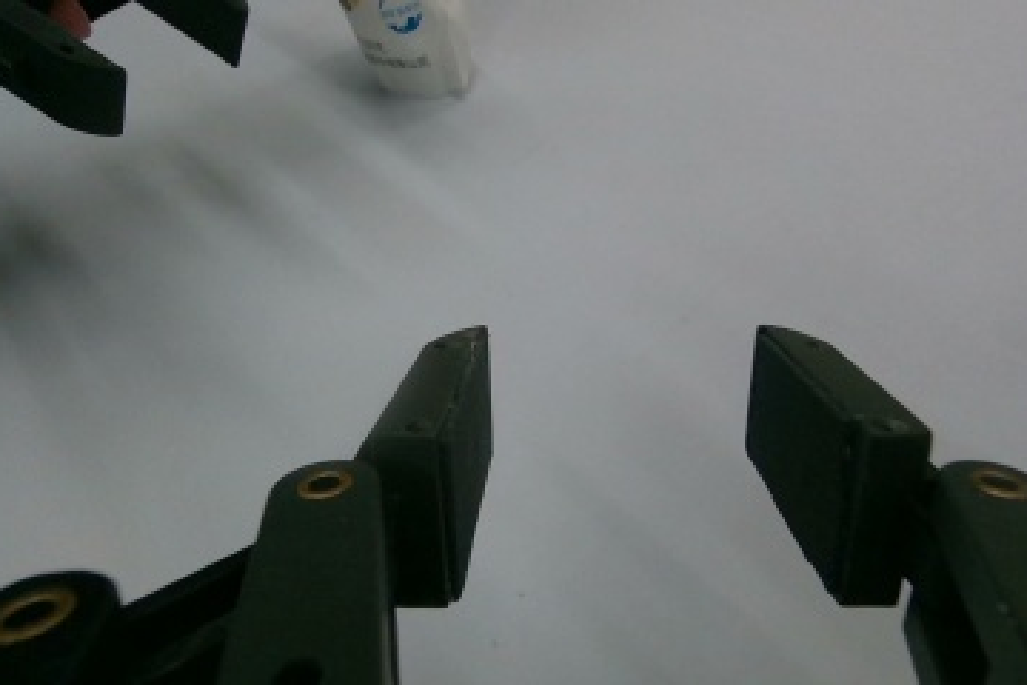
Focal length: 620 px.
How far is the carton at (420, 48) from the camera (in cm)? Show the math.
Real span ≈ 5.0 cm
Edge pixels: (360, 48), (469, 48)
Apparent span = 469 - 360 = 109 px
Distance = focal length · real span / apparent span = 620 · 5.0 / 109 = 28.4 cm
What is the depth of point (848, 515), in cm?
7.4
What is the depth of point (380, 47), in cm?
28.0
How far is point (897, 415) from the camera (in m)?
0.073
